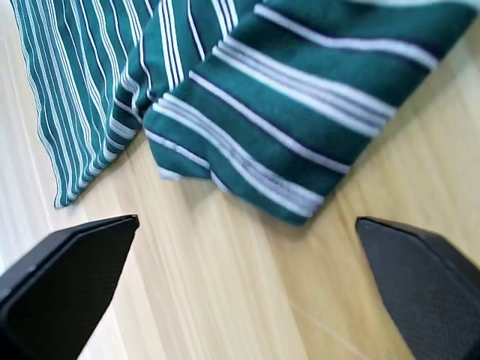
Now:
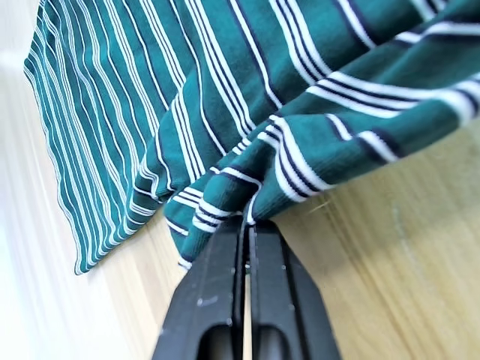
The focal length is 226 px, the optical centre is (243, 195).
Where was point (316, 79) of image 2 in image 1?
out of view
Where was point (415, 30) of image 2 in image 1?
out of view
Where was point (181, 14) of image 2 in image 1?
out of view
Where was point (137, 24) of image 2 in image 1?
out of view
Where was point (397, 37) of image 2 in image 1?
out of view
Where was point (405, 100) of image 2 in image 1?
out of view
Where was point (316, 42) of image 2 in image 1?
out of view
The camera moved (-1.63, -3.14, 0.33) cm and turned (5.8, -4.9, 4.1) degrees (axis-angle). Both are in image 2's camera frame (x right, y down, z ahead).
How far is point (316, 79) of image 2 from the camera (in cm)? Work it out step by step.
In image 1: out of view, so can't triangulate
Depth ≈ 8.7 cm
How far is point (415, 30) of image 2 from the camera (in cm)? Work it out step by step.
In image 1: out of view, so can't triangulate
Depth ≈ 7.3 cm
